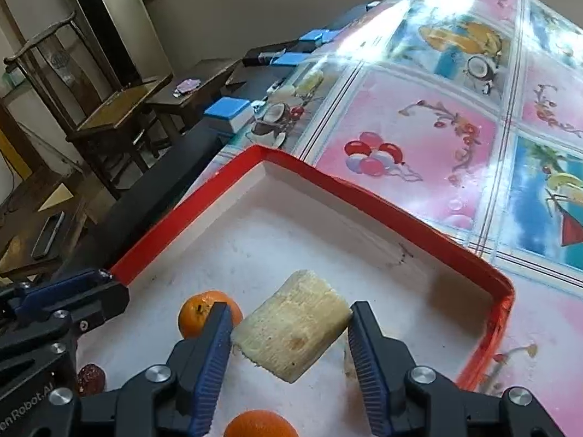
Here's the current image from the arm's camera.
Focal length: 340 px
Roughly where is the dark round blob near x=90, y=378 relative to the camera, in inches? Use x right, y down, z forward for the axes and give x, y, z.
=> (-5.0, 3.8, 6.8)
Using the camera axes x right, y down, z forward, what are the x, y, z coordinates of the pale sugarcane chunk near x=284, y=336 in inches?
=> (0.0, 1.4, 4.0)
